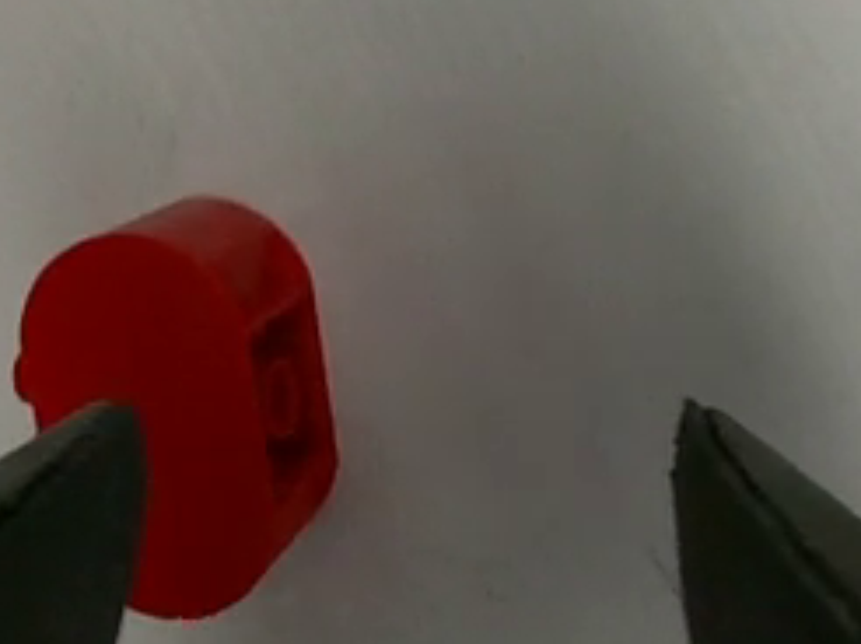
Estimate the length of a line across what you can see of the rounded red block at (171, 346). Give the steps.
Actual size ≈ 5.7 cm
Edge pixels: (110, 231), (282, 552)
Size in pixels = √((282 − 110)² + (552 − 231)²) = 364 px
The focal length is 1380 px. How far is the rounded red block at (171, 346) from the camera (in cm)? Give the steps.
Distance = focal length × actual size ÷ size in pixels = 1380 × 5.7 ÷ 364 = 21.6 cm
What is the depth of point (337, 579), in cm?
24.7
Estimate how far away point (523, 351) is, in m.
0.228
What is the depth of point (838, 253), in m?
0.213
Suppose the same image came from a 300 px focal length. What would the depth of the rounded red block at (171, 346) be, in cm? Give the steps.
Distance = focal length × actual size ÷ size in pixels = 300 × 5.7 ÷ 364 = 4.7 cm
